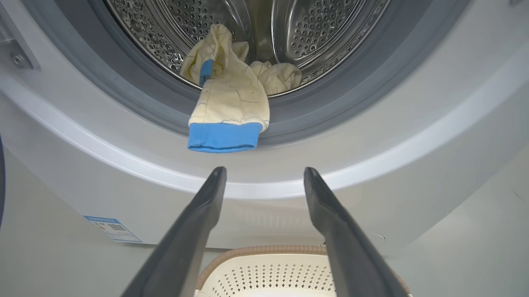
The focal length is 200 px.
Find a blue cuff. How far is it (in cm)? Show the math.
Position in the image: (222, 137)
Edge pixels: (189, 138), (258, 137)
Span in the image = √((258 − 189)² + (138 − 137)²) = 69 px
True span ≈ 6.6 cm
Distance = focal length × true span / span in the image = 200 × 6.6 / 69 = 19.1 cm
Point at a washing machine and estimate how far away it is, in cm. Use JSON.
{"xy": [392, 144], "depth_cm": 22.2}
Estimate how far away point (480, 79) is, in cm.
16.5
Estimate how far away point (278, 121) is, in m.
0.218
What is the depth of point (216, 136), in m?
0.195
